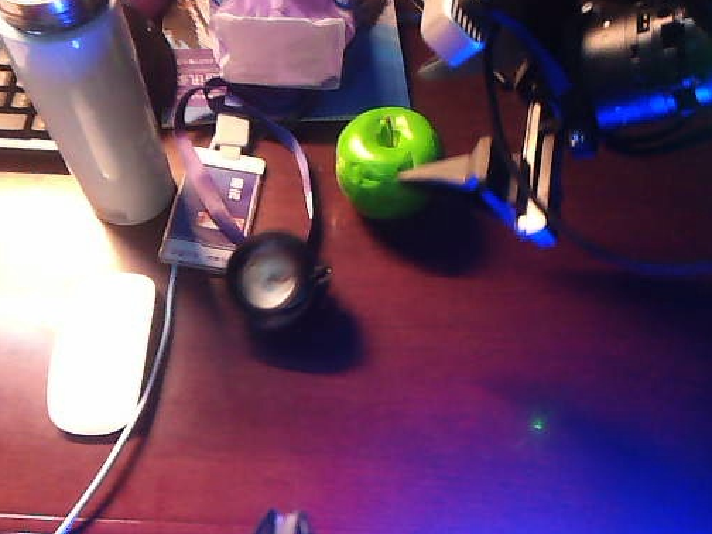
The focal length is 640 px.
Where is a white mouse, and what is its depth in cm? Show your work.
Location: (95, 383)
Endpoints: (86, 434), (112, 273)
Apparent size = sqrt((112 - 86)^2 + (434 - 273)^2) = 163 px
Real size ≈ 11.1 cm
Depth = focal length * real size / apparent size = 640 * 11.1 / 163 = 43.6 cm
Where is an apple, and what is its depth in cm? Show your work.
Location: (389, 140)
Endpoints: (388, 108), (388, 218)
Apparent size = 218 - 108 = 110 px
Real size ≈ 7.9 cm
Depth = focal length * real size / apparent size = 640 * 7.9 / 110 = 46.0 cm
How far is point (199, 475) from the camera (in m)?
0.401
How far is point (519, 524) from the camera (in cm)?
39.9
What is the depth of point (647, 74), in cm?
28.6
